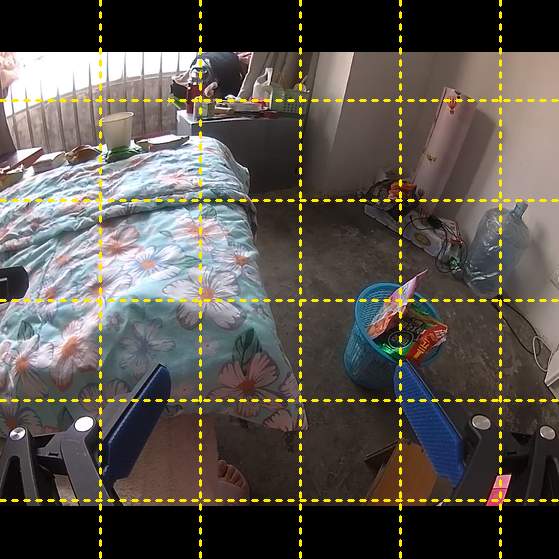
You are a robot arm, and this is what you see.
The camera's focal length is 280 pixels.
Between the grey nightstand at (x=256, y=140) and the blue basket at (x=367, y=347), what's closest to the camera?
Going with the blue basket.

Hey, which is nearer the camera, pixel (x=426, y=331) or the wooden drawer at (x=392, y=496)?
I'd say the wooden drawer at (x=392, y=496).

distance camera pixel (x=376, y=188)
129.3 centimeters, roughly.

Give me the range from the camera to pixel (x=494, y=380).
Roughly 76.3 centimeters from the viewpoint.

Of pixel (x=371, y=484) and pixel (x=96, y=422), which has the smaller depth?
Pixel (x=96, y=422), by the look of it.

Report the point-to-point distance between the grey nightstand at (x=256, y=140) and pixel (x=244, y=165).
Approximately 14.2 centimeters.

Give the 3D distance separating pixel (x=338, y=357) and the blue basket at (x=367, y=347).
That's roughly 20.2 centimeters.

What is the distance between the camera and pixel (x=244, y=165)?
Its depth is about 126.9 centimeters.

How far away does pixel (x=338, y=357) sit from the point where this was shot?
79.4 centimeters, roughly.

